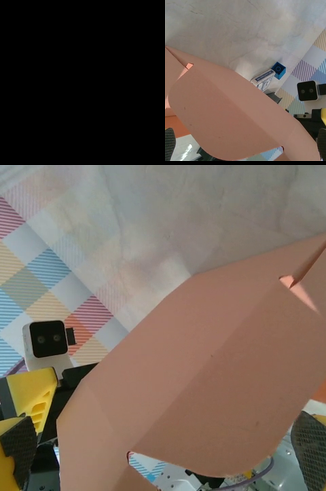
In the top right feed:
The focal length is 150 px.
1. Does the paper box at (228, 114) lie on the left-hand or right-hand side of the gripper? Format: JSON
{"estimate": "left"}
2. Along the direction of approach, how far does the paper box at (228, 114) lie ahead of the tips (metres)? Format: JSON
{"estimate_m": 0.014}
